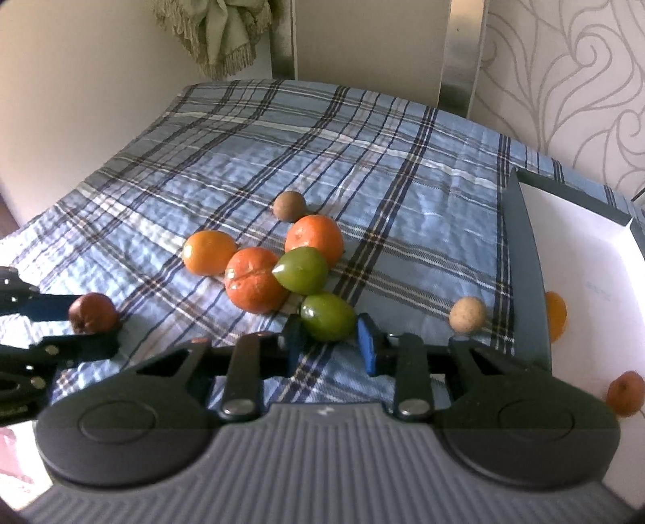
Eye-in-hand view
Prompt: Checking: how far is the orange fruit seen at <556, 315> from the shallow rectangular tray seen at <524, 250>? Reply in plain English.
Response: Straight-line distance, the orange fruit seen at <556, 315> to the shallow rectangular tray seen at <524, 250>: 2.2 inches.

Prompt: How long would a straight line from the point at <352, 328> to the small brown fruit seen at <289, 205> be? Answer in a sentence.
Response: The 3D distance between the point at <352, 328> and the small brown fruit seen at <289, 205> comes to 4.4 inches.

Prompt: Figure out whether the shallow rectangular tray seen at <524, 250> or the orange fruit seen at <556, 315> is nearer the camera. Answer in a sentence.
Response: The orange fruit seen at <556, 315> and the shallow rectangular tray seen at <524, 250> differ in depth, and the closer of them is the orange fruit.

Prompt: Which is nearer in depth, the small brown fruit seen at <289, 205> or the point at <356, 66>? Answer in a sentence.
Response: Checking the small brown fruit seen at <289, 205> against the point at <356, 66>, the one with less depth is the small brown fruit seen at <289, 205>.

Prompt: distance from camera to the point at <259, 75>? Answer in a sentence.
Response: Judging by eye, the point at <259, 75> is 21.5 inches from the camera.

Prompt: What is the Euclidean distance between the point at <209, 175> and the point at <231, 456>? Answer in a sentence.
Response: The distance from the point at <209, 175> to the point at <231, 456> is 11.5 inches.

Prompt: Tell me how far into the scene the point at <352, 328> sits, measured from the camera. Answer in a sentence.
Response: The distance between the camera and the point at <352, 328> comes out to 6.2 inches.

